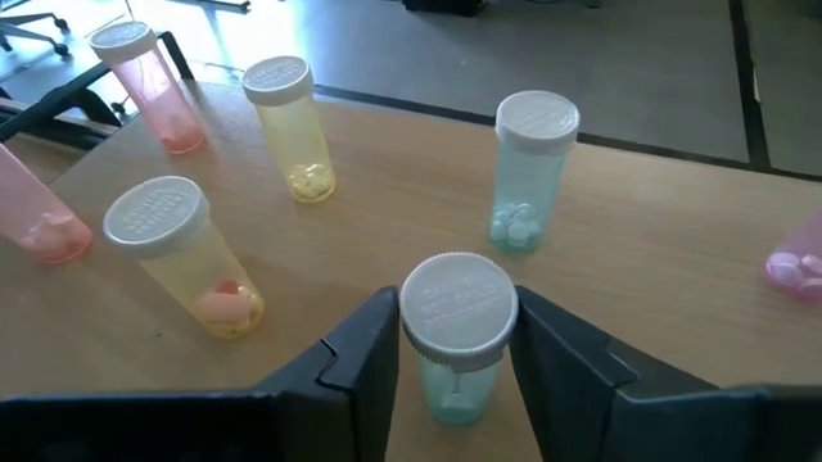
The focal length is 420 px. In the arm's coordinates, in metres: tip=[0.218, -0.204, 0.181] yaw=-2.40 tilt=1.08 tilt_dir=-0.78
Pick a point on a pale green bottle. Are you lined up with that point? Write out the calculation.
Pale green bottle: pixel (457, 336)
Spot straight below the gripper: (459, 302)
Offset right in the picture ≈ -0.001 m
Offset up in the picture ≈ -0.018 m
Picture right, in the arm's axes = (cos(yaw), sin(yaw)) = (cos(-2.40), sin(-2.40)) = (-0.737, -0.675)
Picture up, in the arm's axes = (-sin(yaw), cos(yaw)) = (0.675, -0.737)
Move = offset right × picture right + offset up × picture up = -0.001 × (-0.737, -0.675) + (-0.018) × (0.675, -0.737) = (-0.011, 0.014) m
Goal = tip + move = (0.218, -0.204) + (-0.011, 0.014) = (0.207, -0.190) m
Distance to move = √((-0.011)² + 0.014²) = 0.018 m
Lined up (within 0.02 m)? 0.018 < 0.02, so yes
